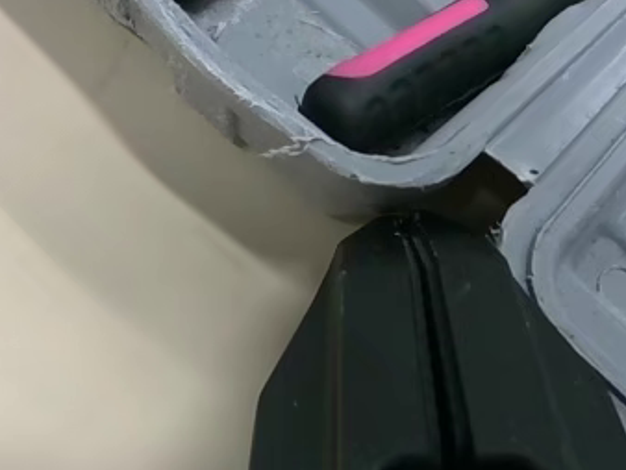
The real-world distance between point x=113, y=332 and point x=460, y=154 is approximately 51 mm.
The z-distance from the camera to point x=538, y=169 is 92 mm.
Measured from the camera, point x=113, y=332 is 98 mm away.
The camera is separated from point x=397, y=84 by 96 mm.
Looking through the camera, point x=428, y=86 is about 98 mm away.
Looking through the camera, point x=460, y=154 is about 89 mm away.
